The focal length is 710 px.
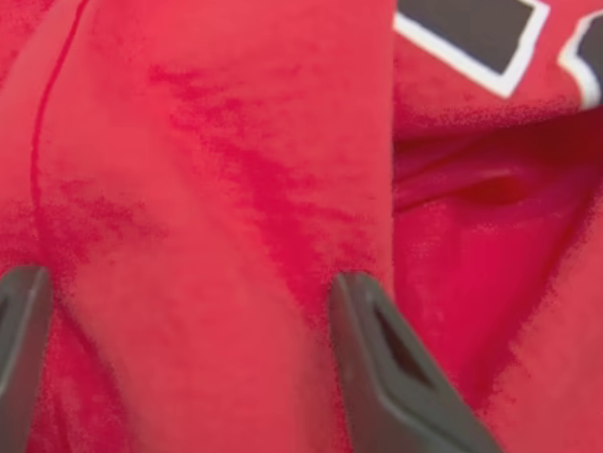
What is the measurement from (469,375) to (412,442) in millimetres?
52

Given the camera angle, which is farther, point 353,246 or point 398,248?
point 398,248

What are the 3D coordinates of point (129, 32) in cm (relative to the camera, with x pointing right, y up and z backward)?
(-2.9, 3.3, -11.9)

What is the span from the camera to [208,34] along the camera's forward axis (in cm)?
11.9

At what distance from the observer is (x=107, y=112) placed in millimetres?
110

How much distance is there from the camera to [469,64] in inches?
4.79

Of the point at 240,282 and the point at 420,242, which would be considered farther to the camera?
the point at 420,242

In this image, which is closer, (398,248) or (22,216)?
(22,216)

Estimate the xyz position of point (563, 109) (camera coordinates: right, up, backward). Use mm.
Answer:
(41, 18, -121)

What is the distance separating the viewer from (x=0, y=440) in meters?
0.076

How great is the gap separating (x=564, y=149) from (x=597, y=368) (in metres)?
0.040

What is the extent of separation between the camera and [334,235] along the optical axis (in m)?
0.113

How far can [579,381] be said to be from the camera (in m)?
0.131

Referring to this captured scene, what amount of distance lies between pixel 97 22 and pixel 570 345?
0.098m

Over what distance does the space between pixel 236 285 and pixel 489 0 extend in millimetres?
68

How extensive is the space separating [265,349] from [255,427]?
11 millimetres

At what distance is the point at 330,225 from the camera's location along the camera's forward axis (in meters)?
0.113

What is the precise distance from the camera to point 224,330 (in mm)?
102

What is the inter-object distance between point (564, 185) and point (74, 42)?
9.4 centimetres

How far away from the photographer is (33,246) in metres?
0.104

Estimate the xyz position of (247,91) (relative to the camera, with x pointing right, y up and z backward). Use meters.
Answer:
(-0.009, 0.022, -0.115)
